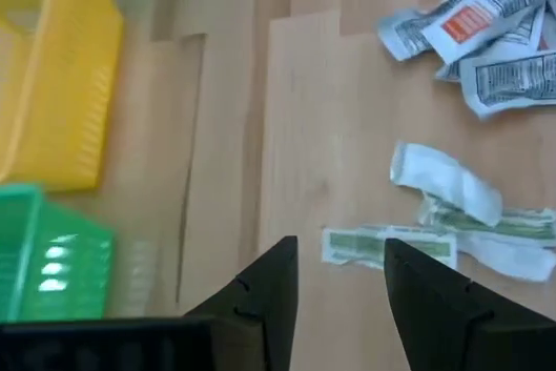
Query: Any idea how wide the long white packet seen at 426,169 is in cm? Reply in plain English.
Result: Just about 1.8 centimeters.
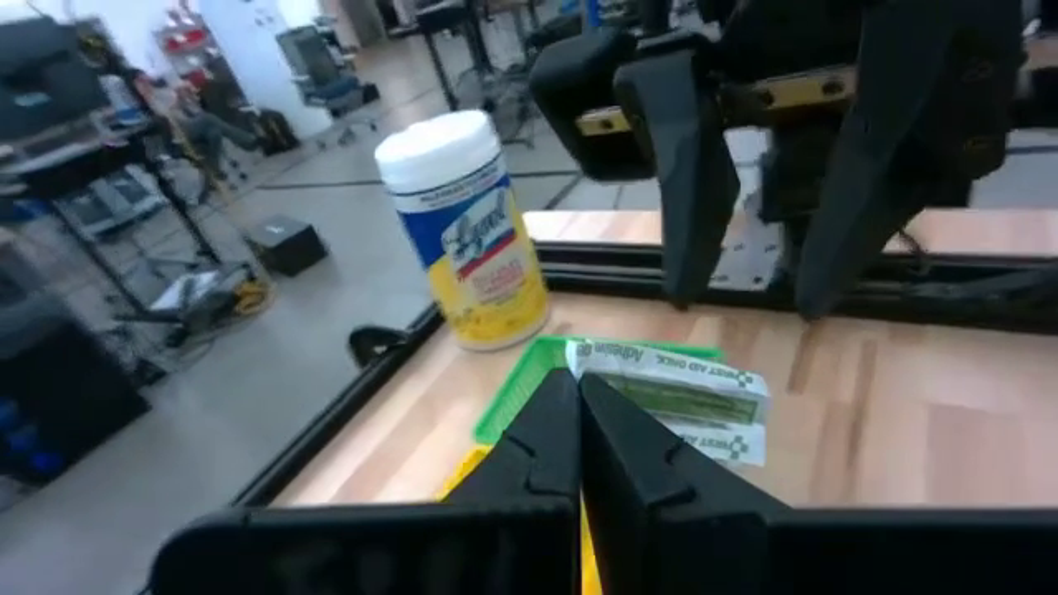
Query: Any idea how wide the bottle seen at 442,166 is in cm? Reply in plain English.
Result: Just about 9.7 centimeters.
